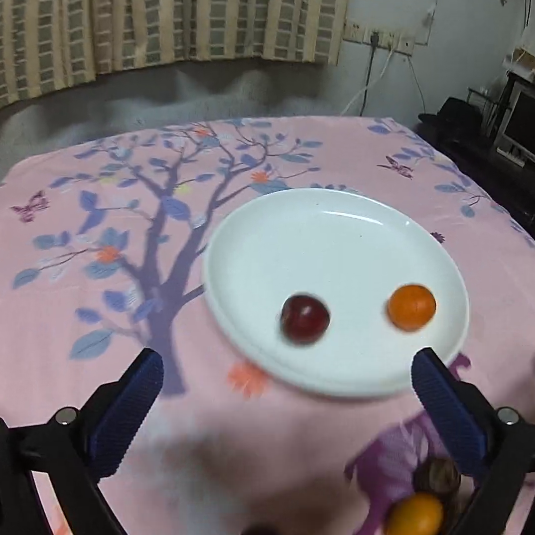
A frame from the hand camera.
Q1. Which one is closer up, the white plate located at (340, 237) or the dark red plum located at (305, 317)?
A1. dark red plum

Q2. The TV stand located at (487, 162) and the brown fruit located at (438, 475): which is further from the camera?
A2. TV stand

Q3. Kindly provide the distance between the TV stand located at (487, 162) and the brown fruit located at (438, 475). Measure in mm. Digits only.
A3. 1150

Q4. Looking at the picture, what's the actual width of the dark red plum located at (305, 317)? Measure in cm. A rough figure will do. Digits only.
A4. 4

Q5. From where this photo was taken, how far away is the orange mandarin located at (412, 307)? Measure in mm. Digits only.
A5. 247

